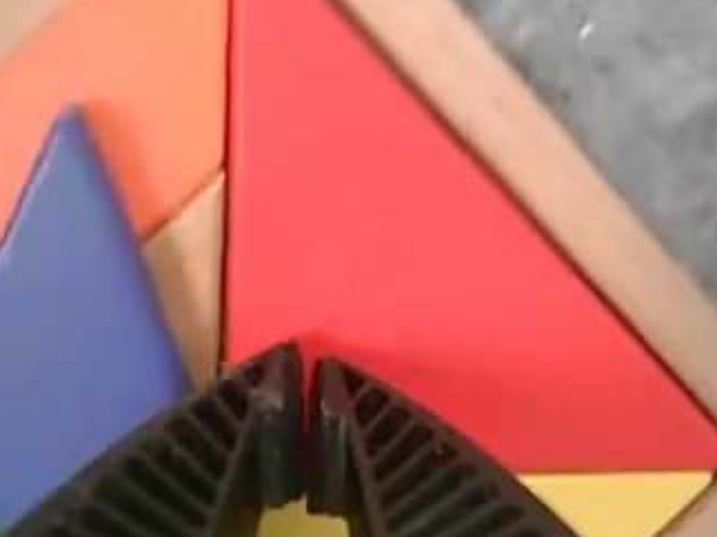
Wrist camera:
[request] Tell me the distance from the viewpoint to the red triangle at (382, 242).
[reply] 124 millimeters
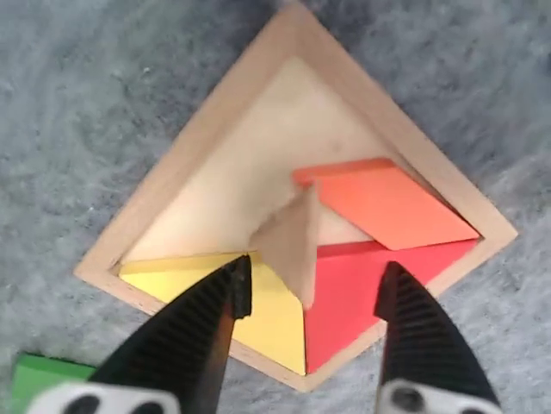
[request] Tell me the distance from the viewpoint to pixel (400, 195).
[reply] 143 millimeters
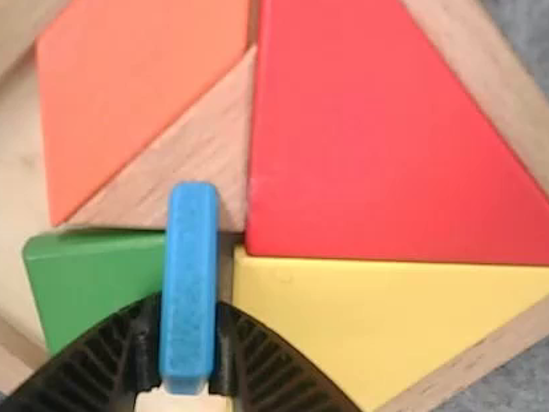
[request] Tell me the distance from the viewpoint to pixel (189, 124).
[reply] 107 millimeters
